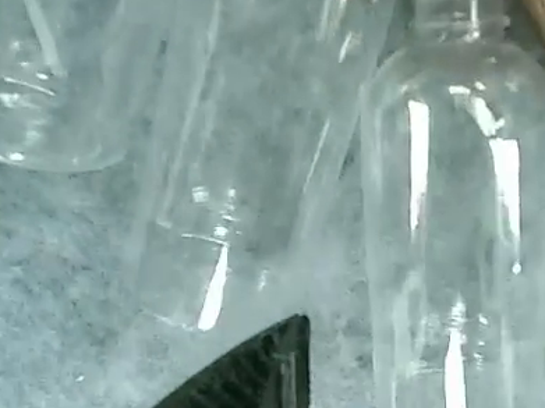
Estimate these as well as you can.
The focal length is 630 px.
**distance camera the point at (2, 275)
I need it in inches.**
approximately 7.5 in

**Which sits closer to the camera, the point at (261, 327) or the point at (335, 4), in this frame?**
the point at (335, 4)

**Taking depth into account, what's the distance between the point at (204, 391) and the point at (197, 91), in inches?**
approximately 3.2 in

**Is the point at (204, 391) out past 2 in from the camera?**
yes

**How far off is the point at (2, 275) from the point at (272, 102), in inches?**
approximately 3.7 in

**Please tell me the depth of the point at (197, 91) as seen from the camera. I need it in inches.**
approximately 6.3 in

